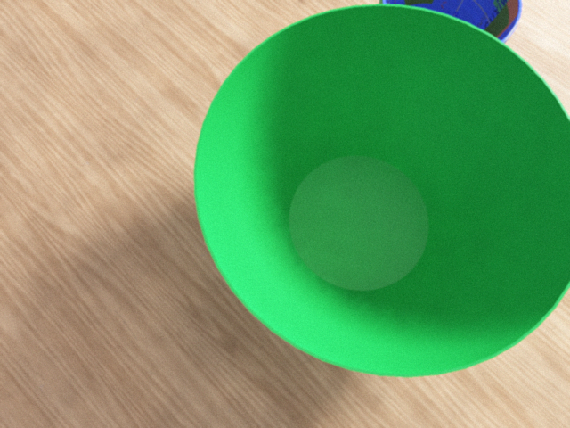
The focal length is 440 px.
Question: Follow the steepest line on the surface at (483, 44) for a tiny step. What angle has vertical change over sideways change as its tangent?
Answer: 84°

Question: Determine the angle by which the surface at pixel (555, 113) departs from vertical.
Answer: 6°

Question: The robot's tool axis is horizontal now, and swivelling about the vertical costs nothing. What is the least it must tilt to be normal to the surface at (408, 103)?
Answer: 31°

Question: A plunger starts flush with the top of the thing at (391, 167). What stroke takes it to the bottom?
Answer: 11 cm

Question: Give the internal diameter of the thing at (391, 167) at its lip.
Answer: 22 cm

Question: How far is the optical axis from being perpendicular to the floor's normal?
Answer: 74°

